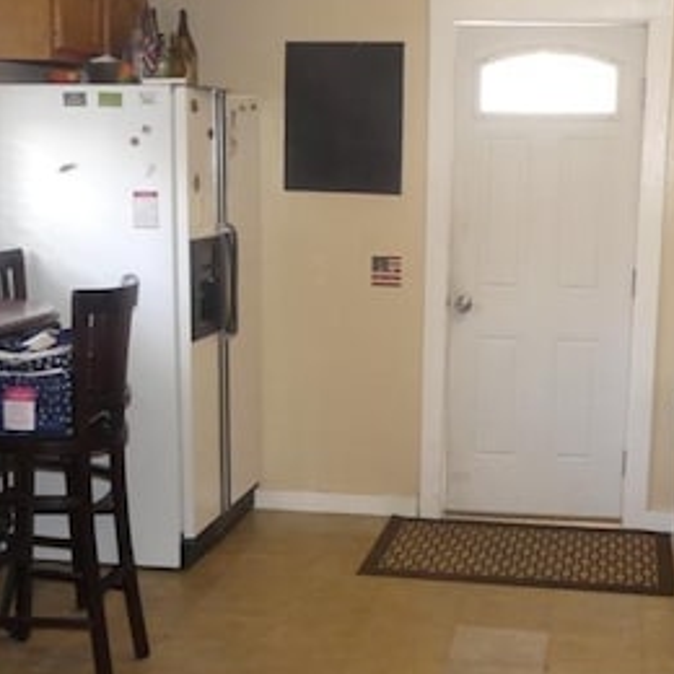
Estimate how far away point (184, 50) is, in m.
4.764
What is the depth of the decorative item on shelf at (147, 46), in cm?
457.4
